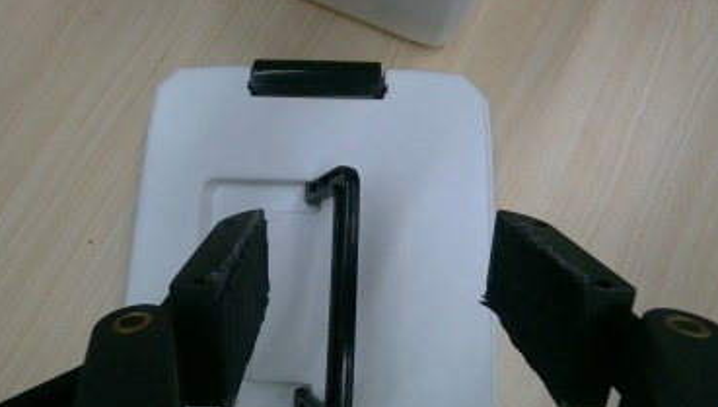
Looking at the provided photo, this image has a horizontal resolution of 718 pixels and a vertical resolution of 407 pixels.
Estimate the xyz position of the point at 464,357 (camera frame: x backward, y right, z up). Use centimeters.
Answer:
(-19.0, 4.7, -6.9)

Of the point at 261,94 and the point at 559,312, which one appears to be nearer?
the point at 559,312

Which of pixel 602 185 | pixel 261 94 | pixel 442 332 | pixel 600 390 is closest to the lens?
pixel 600 390

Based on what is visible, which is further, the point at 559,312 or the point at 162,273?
the point at 162,273

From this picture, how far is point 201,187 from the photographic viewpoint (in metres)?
0.205

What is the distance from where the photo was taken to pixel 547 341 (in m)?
0.082

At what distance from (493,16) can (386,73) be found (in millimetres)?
89

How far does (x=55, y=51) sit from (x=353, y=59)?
7.11 inches

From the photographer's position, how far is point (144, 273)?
197 millimetres

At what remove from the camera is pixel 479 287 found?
19.6cm

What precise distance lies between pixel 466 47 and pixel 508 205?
0.096 m

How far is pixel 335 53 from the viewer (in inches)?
9.80

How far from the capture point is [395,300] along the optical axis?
0.639ft

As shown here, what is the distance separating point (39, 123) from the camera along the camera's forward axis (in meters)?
0.241

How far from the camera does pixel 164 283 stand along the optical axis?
196 mm

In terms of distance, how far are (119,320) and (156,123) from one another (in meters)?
0.169

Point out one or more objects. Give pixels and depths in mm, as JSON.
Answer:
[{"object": "lid", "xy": [320, 137], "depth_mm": 209}, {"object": "handle", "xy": [345, 300], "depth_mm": 155}]

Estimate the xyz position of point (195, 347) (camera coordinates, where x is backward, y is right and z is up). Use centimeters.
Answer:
(-7.2, -2.8, -2.5)
